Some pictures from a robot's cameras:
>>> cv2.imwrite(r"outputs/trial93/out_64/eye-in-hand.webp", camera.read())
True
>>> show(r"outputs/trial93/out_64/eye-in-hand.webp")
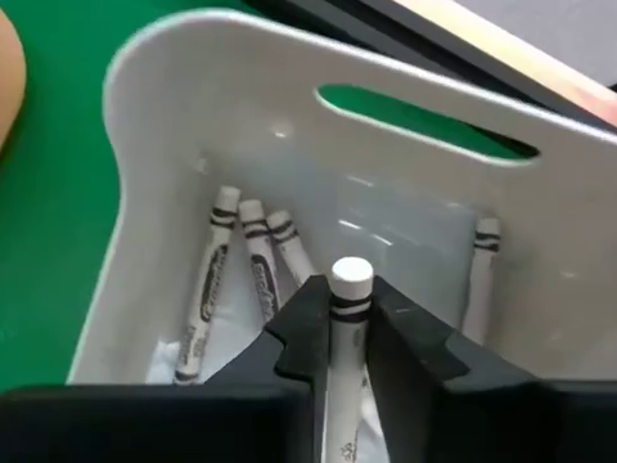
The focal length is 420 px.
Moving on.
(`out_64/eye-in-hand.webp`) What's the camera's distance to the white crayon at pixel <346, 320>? 0.096 m
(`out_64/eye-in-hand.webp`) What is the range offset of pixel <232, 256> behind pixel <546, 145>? 0.063 m
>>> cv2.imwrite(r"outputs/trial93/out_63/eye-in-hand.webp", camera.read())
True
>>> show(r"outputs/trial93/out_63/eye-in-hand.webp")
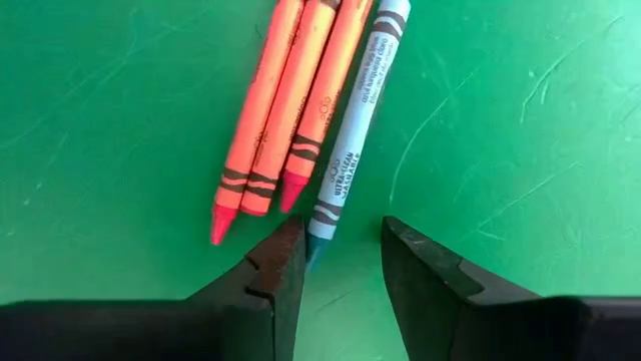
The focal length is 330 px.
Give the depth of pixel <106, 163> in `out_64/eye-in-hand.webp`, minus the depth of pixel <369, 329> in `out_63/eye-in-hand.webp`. 0.050 m
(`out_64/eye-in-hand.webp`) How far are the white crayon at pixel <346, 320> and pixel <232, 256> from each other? 0.074 m
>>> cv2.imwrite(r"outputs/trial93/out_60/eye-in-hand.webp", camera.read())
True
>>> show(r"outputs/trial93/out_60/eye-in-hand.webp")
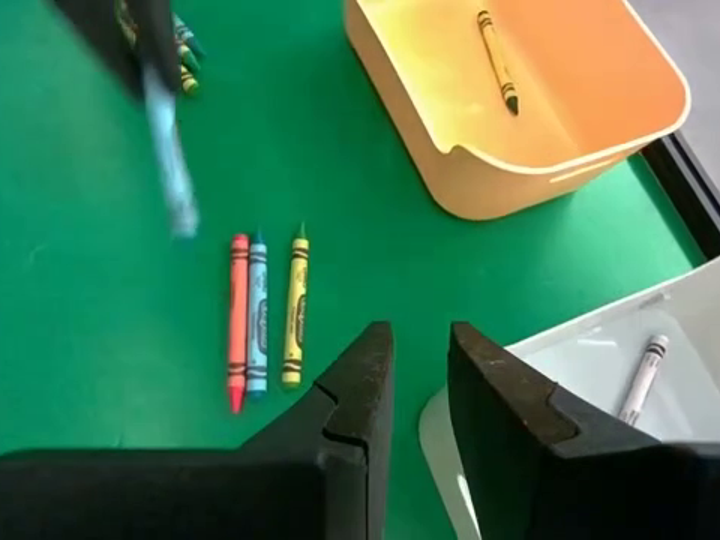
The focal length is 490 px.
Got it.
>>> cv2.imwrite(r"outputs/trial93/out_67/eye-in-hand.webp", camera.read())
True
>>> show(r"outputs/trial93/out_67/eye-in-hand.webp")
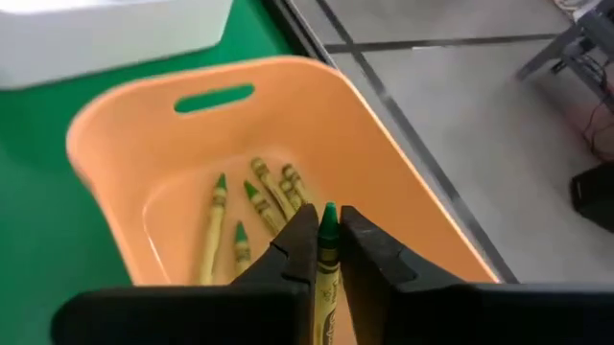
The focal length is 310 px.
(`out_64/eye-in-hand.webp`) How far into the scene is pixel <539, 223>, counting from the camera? 0.127 m
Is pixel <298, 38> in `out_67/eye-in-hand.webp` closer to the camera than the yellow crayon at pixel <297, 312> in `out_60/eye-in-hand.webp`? no
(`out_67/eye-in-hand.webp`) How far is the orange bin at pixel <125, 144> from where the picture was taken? 0.148 m
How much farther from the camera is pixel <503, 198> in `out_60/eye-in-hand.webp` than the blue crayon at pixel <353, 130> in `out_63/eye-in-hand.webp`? 0.159 m
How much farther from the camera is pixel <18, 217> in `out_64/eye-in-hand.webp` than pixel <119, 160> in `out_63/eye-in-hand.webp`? 0.058 m
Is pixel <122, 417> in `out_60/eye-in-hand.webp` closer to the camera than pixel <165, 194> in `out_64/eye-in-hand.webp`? no
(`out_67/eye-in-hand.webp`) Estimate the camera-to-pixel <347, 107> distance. 0.189 m
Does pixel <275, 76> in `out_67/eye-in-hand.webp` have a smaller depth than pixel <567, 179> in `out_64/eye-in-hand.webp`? no
